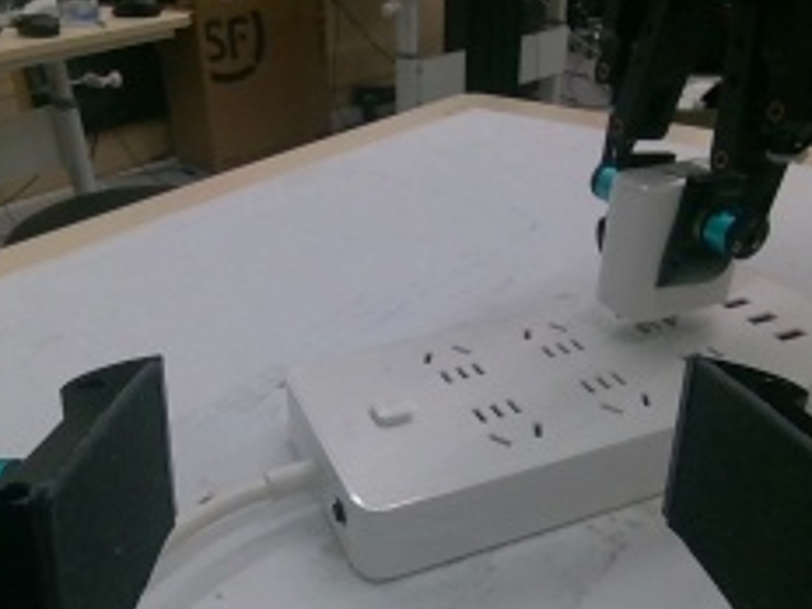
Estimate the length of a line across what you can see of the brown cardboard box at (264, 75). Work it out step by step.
Real span ≈ 57.1 cm
Opposite edges: (166, 75), (323, 75)
Span in the image = 323 - 166 = 157 px
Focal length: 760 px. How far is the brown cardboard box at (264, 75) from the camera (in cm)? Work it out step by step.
Distance = focal length × real span / span in the image = 760 × 57.1 / 157 = 276.4 cm
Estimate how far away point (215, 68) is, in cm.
250.3
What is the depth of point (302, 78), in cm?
275.4
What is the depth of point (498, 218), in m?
0.469
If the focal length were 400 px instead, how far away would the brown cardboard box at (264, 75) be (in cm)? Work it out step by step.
Distance = focal length × real span / span in the image = 400 × 57.1 / 157 = 145.5 cm
